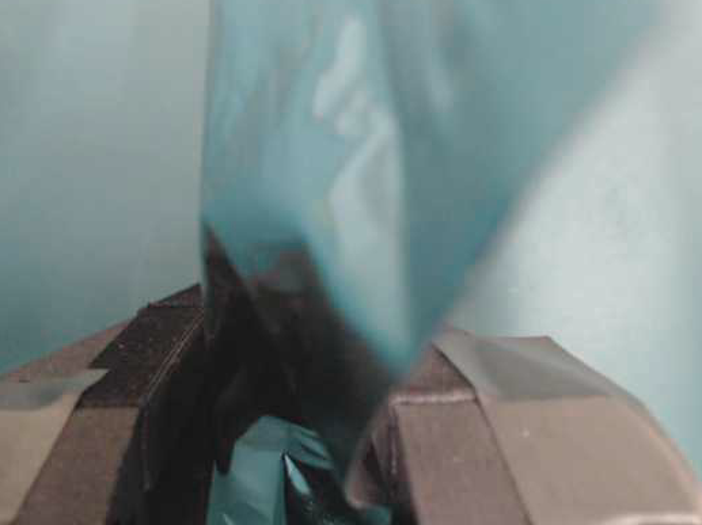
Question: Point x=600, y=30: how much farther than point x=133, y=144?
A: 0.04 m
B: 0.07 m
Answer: A

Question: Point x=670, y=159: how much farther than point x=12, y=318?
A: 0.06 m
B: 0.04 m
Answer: B

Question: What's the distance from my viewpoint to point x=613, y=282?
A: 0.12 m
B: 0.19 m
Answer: B

